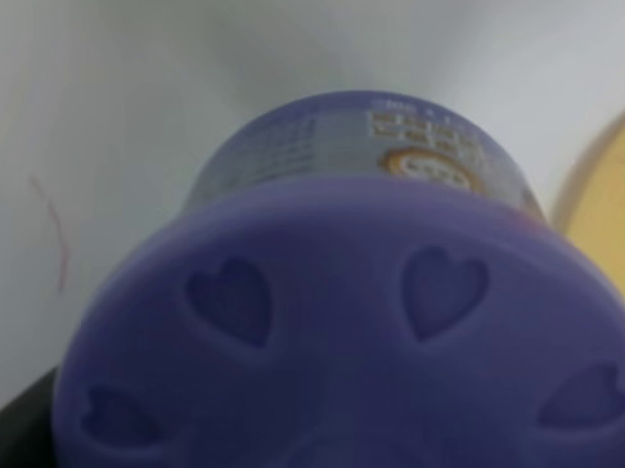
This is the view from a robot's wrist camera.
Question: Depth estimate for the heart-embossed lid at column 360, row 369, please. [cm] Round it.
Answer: 8 centimeters

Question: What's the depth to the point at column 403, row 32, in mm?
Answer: 199 millimeters

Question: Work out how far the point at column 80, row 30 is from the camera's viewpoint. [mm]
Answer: 197 millimeters

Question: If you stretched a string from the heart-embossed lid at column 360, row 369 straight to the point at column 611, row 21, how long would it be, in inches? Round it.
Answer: 6 inches

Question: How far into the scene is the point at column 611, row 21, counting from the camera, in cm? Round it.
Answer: 20 centimeters

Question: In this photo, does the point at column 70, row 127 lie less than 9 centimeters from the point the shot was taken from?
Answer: no

